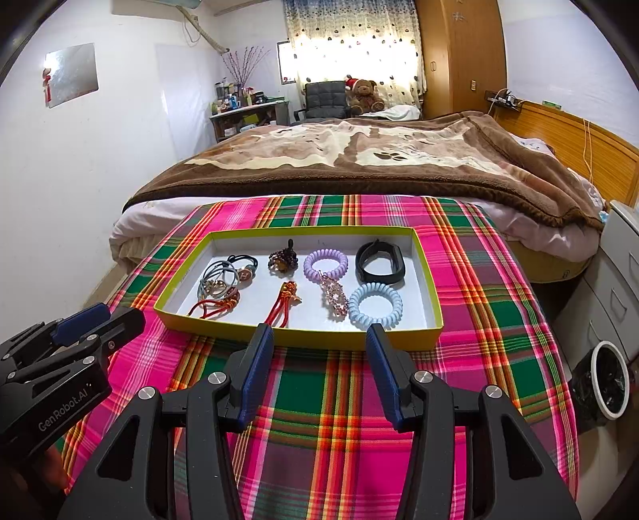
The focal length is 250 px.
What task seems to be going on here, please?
Handling or sorting small hair accessories
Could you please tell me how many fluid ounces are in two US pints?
32 US fluid ounces
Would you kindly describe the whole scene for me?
This is a bedroom with a bed under a brown patterned blanket, a curtained window, and a teddy bear near a dark chair in the background. In the foreground, a shallow tray holding hair ties and small ornaments rests on a bright cloth. Black gripper jaws reach in from the bottom corners.
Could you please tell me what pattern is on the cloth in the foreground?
The cloth has a colorful plaid pattern.
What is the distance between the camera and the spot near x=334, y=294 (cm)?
24.9 cm
